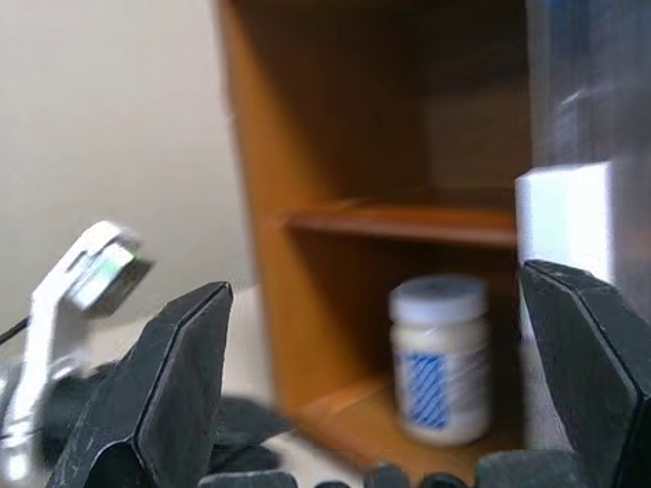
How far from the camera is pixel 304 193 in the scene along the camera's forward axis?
14.76 inches

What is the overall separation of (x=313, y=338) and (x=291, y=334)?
0.020 m

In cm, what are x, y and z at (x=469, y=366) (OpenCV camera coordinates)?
(8.2, 7.0, 31.3)

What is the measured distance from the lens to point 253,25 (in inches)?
13.50

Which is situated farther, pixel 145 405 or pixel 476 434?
pixel 476 434

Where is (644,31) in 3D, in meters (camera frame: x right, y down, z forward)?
(0.103, -0.069, 0.179)

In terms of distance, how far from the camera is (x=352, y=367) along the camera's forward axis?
0.410 m

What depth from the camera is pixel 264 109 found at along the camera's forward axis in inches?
13.87

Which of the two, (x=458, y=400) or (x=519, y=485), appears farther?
(x=458, y=400)

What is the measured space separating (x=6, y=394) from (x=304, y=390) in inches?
7.67

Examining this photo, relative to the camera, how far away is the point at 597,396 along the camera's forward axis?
7.6 cm

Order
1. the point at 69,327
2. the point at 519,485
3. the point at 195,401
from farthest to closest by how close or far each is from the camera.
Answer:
the point at 69,327 > the point at 195,401 > the point at 519,485

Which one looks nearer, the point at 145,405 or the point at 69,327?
the point at 145,405

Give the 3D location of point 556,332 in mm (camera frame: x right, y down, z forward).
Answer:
(39, 15, 92)

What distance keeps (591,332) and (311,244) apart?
306mm

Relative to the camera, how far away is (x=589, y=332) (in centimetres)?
7.9

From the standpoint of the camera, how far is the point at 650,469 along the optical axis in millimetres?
69

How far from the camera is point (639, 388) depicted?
6.7cm

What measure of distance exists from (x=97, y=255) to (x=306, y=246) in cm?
15.7

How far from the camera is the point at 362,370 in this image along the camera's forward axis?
0.416 meters

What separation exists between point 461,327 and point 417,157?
0.599 feet

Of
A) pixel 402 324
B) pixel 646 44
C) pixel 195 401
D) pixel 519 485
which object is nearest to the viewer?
pixel 519 485

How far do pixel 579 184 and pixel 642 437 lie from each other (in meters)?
0.123
